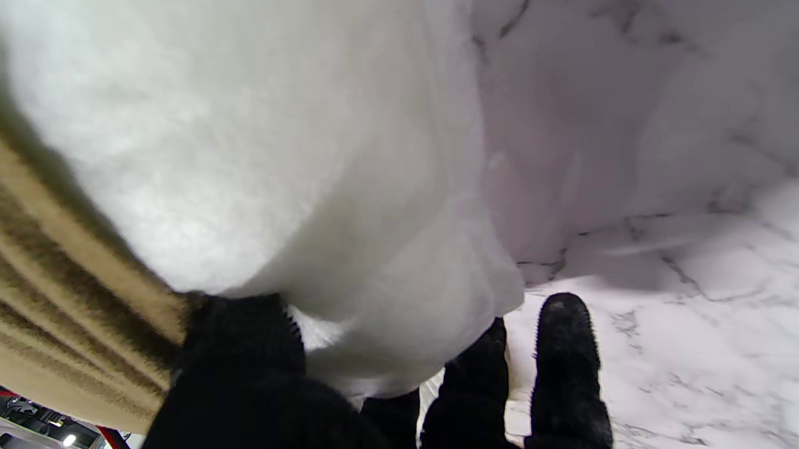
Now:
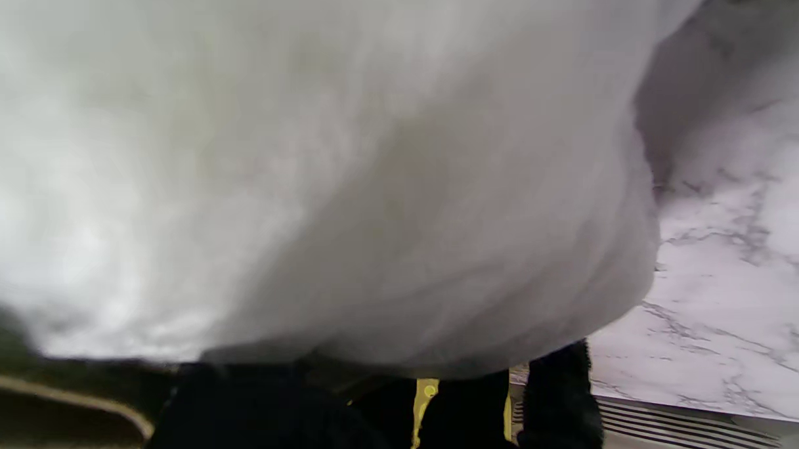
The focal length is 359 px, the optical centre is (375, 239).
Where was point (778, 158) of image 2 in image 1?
[782, 388]
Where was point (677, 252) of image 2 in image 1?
[721, 435]
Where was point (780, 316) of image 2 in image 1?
out of view
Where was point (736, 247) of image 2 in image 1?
[774, 442]
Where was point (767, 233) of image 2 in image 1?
[797, 436]
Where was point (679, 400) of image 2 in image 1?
out of view
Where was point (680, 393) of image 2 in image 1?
out of view
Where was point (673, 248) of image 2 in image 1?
[716, 431]
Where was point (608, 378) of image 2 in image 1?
out of view
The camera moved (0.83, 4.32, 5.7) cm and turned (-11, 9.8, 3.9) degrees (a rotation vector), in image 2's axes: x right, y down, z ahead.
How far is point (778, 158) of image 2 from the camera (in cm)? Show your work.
Match in image 1: (782, 388)
Lens distortion: too large to triangulate
Depth ≈ 10.8 cm
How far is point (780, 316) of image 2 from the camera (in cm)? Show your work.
Match in image 1: out of view, so can't triangulate
Depth ≈ 17.6 cm
